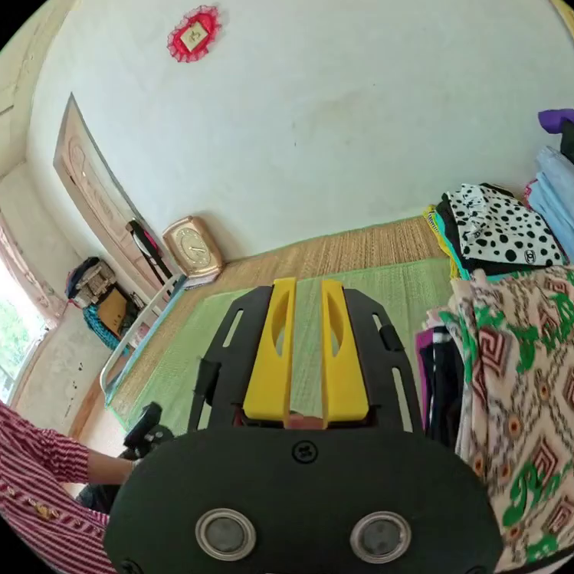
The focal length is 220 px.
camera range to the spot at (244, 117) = 68.5 centimetres
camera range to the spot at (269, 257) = 106.8 centimetres
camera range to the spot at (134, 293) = 217.3 centimetres
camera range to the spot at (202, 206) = 105.2 centimetres
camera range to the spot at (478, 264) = 37.6 centimetres
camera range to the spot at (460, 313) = 17.7 centimetres
